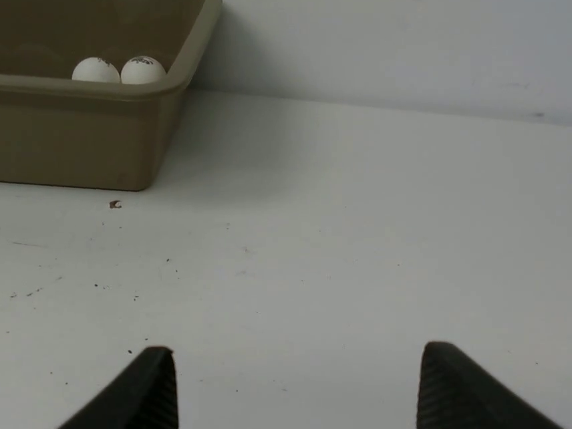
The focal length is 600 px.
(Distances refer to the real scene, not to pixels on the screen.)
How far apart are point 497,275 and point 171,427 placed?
32.2 centimetres

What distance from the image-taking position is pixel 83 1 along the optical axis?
539 mm

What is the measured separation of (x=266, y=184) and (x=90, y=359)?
0.20 metres

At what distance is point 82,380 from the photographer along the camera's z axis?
0.30 metres

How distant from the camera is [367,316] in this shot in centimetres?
35.3

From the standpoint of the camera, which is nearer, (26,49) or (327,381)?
(327,381)

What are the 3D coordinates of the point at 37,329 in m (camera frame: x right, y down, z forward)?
(-0.136, 0.063, 0.330)

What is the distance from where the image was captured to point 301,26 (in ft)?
1.86

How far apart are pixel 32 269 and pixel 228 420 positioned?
16.6cm

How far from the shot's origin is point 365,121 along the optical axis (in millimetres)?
572

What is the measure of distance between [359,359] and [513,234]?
0.565ft

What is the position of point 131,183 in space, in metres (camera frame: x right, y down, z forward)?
(-0.111, -0.022, 0.438)

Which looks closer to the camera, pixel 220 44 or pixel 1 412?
pixel 1 412

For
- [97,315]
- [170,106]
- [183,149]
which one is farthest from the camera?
[183,149]

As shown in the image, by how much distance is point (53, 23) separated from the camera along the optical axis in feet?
1.81

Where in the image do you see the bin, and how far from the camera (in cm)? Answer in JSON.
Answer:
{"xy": [7, 131], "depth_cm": 40.8}

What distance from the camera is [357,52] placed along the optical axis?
0.58 metres

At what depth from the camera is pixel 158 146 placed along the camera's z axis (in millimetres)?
435
